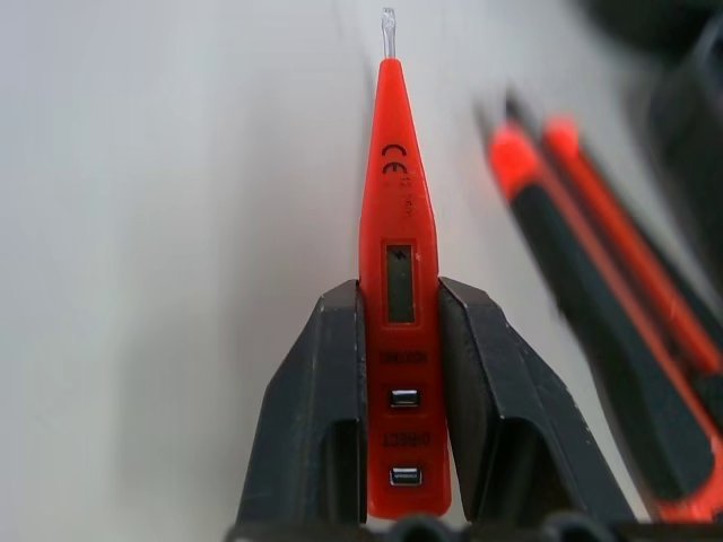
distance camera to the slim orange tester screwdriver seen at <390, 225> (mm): 92
